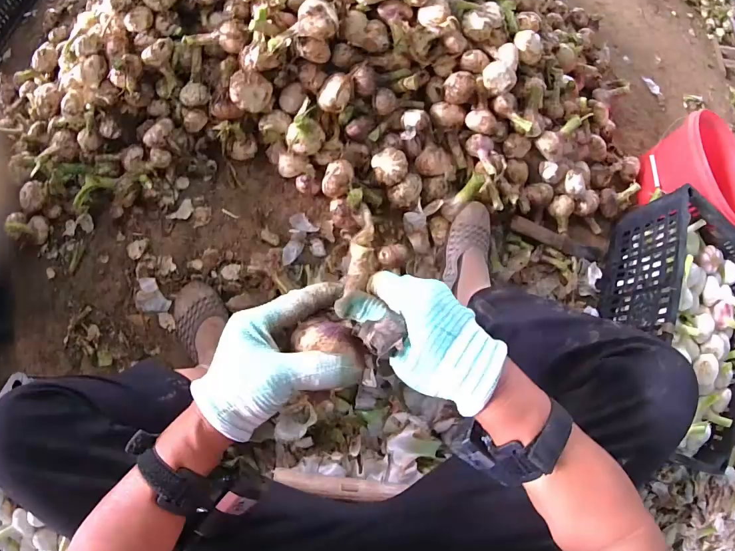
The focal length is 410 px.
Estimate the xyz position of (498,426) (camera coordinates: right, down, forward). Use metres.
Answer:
(0.088, 0.096, 0.246)

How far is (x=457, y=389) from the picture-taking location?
0.811ft

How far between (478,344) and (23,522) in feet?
2.12

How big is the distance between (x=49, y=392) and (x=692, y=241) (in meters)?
0.95

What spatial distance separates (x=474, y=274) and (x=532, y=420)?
37.9 cm

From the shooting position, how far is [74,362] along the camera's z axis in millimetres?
569

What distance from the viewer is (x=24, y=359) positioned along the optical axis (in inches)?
21.56

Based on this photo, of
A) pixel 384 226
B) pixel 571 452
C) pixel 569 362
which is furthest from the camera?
pixel 384 226

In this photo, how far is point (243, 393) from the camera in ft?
0.79

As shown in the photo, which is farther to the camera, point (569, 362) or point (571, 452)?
point (569, 362)

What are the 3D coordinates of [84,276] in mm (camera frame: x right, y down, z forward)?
(-492, -4, 595)

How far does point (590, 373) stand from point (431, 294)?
246mm

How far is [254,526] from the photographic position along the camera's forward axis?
31.5 cm

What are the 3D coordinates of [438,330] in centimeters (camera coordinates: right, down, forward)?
(4.4, 3.3, 24.7)

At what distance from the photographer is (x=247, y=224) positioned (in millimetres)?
641

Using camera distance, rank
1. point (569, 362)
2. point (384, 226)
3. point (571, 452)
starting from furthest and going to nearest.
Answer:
point (384, 226), point (569, 362), point (571, 452)

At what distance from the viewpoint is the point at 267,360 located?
251 millimetres

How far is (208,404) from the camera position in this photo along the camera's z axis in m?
0.24

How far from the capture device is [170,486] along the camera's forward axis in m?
0.22

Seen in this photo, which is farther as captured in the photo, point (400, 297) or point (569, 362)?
point (569, 362)

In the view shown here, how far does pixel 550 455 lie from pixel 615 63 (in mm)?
1142

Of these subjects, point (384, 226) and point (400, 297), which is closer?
point (400, 297)

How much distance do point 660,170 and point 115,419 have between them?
1001mm
